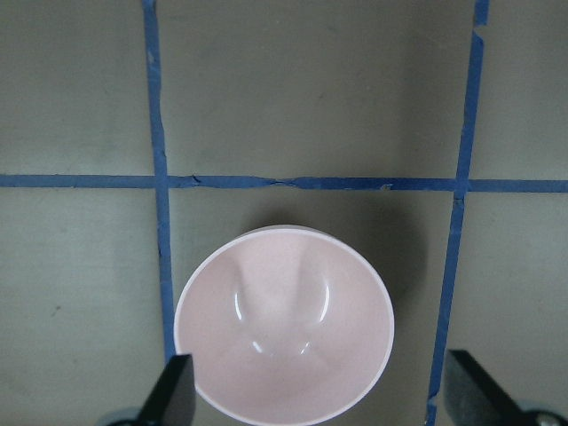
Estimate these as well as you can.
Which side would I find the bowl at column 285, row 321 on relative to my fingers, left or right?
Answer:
Looks like left.
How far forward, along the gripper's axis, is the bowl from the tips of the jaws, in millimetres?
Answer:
Around 179 mm forward.
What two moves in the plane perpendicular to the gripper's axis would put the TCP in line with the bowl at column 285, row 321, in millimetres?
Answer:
It's 13 mm left and 49 mm down in the gripper's frame.
